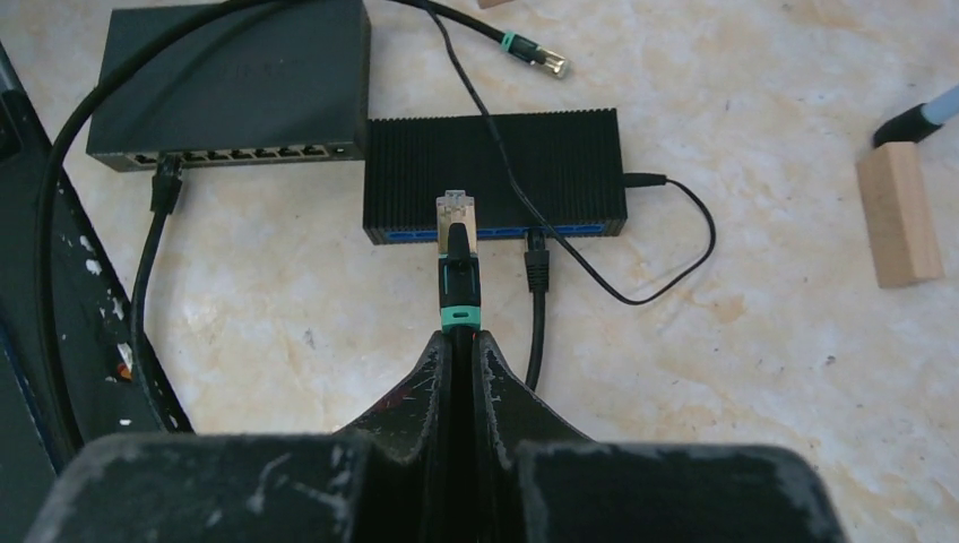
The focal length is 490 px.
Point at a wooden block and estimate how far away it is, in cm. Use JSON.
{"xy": [904, 243], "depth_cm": 24.8}
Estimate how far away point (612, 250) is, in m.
0.277
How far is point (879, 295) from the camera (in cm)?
26.3
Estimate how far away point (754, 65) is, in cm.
30.1
